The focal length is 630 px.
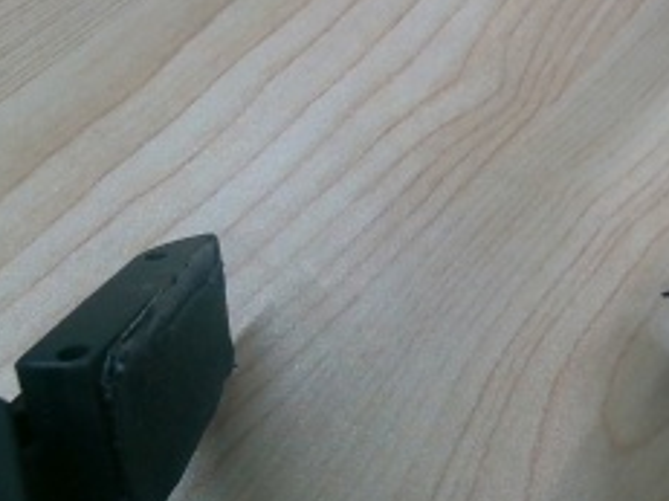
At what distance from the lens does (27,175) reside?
12.7 centimetres

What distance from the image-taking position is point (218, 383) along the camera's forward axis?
0.095m

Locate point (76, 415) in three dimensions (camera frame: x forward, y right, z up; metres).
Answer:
(0.064, -0.025, -0.016)

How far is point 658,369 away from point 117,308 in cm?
8.0

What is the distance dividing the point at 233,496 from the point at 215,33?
0.095 m

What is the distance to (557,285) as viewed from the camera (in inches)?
4.10

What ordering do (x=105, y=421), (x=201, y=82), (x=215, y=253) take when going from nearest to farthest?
(x=105, y=421), (x=215, y=253), (x=201, y=82)

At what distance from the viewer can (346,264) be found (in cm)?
11.0

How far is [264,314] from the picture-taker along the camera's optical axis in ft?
0.353

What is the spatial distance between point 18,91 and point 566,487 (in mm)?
128

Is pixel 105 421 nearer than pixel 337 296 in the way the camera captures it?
Yes

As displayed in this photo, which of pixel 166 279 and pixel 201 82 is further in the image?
pixel 201 82

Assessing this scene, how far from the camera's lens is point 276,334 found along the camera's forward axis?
106 mm

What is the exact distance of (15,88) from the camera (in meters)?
0.137

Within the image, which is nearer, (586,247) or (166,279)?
(166,279)

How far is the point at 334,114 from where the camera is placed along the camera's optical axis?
0.127m

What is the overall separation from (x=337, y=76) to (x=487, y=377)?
69 mm

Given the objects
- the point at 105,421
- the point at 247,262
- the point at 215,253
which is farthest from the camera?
the point at 247,262

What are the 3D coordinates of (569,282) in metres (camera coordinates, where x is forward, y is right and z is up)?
(0.104, 0.040, -0.005)

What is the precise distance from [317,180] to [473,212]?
3.0 centimetres

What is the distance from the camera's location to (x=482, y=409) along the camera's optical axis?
0.096 metres

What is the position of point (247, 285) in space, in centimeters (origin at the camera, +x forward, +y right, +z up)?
(11.0, -1.4, -0.6)

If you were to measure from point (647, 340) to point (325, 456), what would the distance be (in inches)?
2.18
